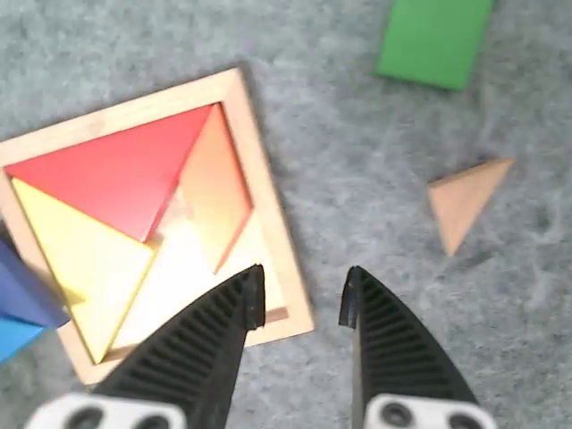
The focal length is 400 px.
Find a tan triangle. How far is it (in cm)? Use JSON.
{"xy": [466, 200], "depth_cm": 17.3}
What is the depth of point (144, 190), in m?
0.18
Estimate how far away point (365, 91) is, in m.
0.17
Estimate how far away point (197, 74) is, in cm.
17.3
